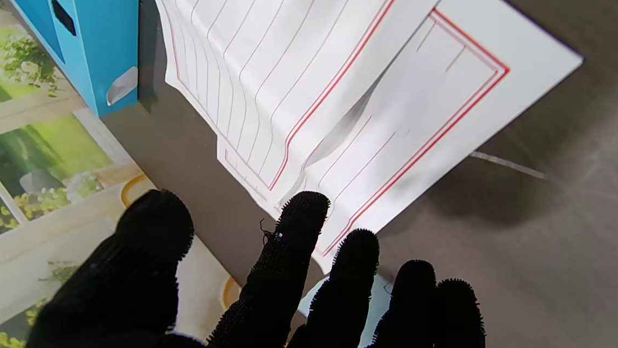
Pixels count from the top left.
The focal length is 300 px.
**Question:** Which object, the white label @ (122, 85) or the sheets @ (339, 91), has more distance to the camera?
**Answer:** The white label.

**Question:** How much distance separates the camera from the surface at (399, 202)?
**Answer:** 192 millimetres.

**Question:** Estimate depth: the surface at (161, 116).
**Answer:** 388 millimetres.

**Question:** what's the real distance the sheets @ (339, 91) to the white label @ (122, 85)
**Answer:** 309 millimetres.

